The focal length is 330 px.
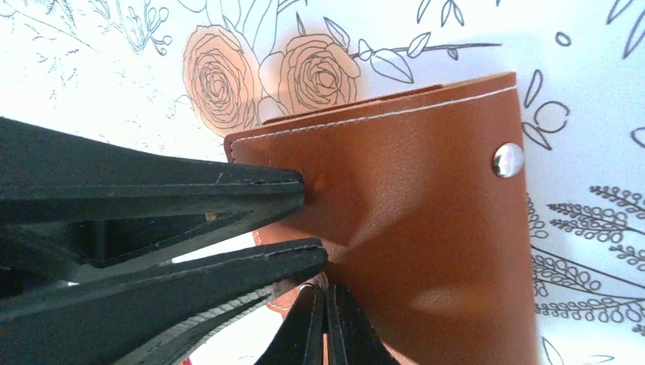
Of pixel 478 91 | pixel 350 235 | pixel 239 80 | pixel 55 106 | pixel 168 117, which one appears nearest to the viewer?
pixel 478 91

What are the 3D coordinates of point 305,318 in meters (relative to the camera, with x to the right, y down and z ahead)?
(-0.004, 0.029, 0.070)

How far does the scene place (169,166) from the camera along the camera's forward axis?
0.218 ft

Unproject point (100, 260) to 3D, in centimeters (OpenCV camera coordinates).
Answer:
(-6.3, 2.1, 9.1)

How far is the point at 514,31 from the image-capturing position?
0.062 meters

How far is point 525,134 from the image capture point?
6.7 centimetres

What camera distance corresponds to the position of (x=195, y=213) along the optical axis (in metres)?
0.074

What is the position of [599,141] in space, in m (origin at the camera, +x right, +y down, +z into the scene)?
(0.052, -0.008, 0.060)

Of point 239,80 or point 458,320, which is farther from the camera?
point 239,80

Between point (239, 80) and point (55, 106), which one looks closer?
point (239, 80)

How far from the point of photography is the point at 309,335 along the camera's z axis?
64mm

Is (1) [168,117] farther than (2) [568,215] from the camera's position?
Yes

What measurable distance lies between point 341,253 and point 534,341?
48mm

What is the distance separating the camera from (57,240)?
0.256 ft

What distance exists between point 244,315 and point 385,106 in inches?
2.30

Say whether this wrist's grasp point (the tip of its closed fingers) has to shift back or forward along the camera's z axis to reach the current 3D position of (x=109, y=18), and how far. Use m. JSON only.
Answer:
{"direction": "forward", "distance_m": 0.039}

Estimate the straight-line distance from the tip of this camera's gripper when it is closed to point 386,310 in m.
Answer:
0.018

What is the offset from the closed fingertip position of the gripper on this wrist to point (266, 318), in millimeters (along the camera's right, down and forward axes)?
(-29, 28, 56)

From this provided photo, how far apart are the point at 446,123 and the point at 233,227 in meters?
0.060

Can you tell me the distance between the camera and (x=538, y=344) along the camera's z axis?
8.2 cm

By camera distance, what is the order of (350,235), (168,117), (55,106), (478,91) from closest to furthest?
(478,91), (350,235), (168,117), (55,106)

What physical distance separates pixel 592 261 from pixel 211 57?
119 mm

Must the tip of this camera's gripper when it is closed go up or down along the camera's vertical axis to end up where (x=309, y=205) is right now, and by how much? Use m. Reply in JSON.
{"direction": "up", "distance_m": 0.028}

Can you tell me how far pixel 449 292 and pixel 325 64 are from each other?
6.4 centimetres

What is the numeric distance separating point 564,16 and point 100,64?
0.584 feet

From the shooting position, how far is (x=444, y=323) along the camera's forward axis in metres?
0.075

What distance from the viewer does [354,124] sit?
7.2cm
